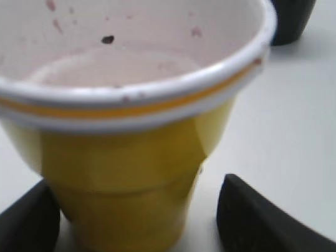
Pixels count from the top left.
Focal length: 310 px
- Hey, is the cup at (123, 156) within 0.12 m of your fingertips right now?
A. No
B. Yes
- B
